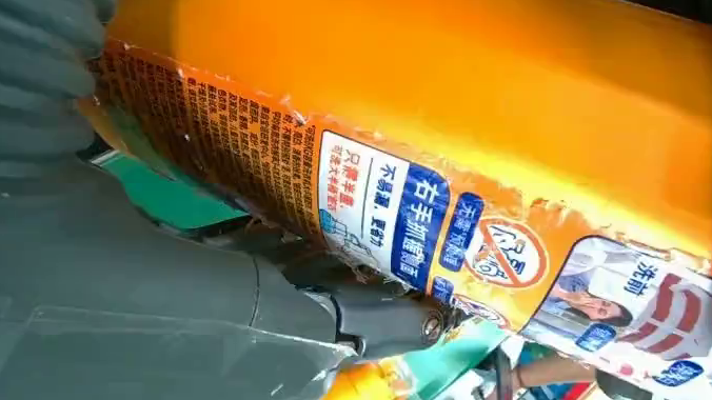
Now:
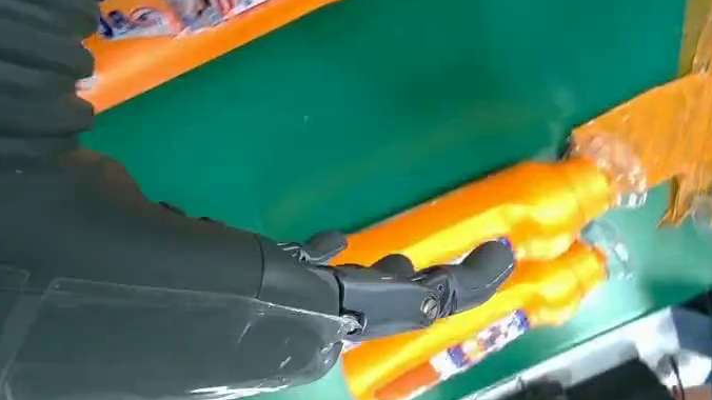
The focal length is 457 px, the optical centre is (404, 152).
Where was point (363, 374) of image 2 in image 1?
out of view
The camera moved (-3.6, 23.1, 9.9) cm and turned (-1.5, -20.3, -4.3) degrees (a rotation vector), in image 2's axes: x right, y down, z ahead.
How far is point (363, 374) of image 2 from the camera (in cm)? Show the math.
In image 1: out of view, so can't triangulate
Depth by eye ≈ 40.8 cm
